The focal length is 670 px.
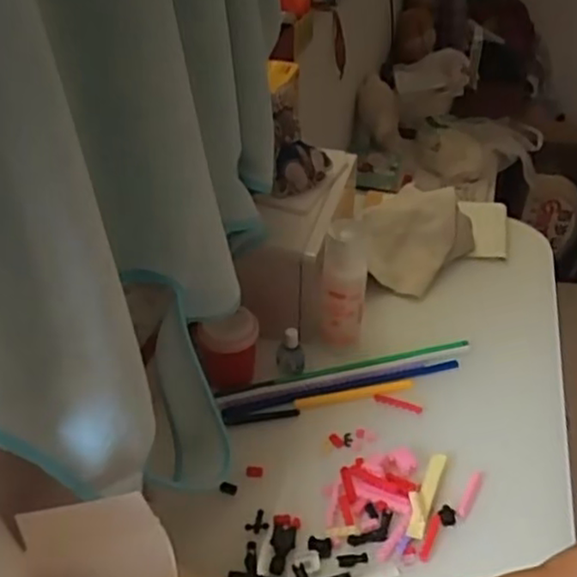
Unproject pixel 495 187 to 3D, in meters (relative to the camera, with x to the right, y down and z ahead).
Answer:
(0.541, -0.264, 1.744)

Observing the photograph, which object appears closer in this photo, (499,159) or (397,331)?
(397,331)

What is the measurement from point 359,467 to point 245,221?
0.803 feet

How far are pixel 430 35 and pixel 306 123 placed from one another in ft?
3.112

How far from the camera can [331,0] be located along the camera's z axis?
1323 millimetres

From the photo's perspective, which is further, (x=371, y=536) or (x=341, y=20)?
(x=341, y=20)

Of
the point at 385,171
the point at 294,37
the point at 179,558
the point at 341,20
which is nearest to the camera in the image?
the point at 179,558

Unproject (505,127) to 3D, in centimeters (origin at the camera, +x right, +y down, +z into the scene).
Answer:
(56.6, -42.0, 173.8)

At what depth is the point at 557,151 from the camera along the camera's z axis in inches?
79.31

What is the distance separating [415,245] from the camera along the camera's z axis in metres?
0.812

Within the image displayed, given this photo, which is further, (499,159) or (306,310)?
(499,159)

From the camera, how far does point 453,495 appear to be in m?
0.599

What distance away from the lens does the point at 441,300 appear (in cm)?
81.4

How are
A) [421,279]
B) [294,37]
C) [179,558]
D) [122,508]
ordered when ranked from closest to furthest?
1. [122,508]
2. [179,558]
3. [421,279]
4. [294,37]

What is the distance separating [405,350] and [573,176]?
1.556 meters

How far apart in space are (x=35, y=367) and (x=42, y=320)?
0.033 m

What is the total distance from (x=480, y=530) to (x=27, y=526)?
0.359 meters

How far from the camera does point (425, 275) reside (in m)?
0.814

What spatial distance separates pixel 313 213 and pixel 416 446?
27.5cm

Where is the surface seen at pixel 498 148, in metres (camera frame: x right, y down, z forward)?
(0.530, -0.355, 1.684)

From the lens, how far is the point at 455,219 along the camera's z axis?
2.762 feet

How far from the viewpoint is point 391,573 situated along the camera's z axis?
539 millimetres

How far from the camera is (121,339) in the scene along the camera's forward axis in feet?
1.279
